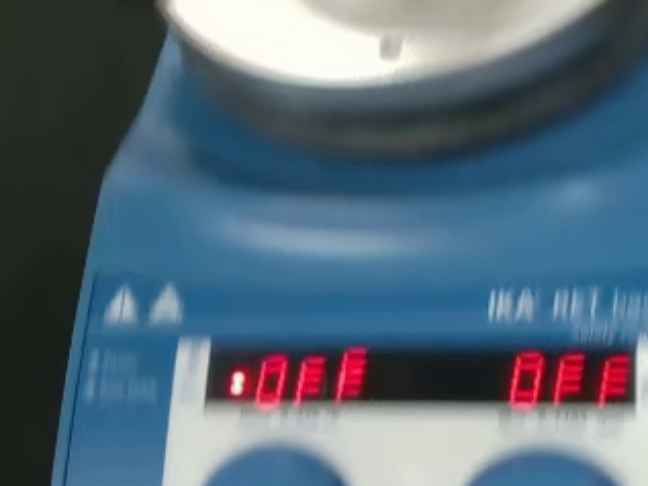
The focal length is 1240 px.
Comparing point [48, 333] and point [559, 329], the smaller distance from the camera belongs to point [559, 329].
The depth at point [346, 160] is 33 centimetres.
Along the camera's viewing axis, point [287, 190] is 33 centimetres out.
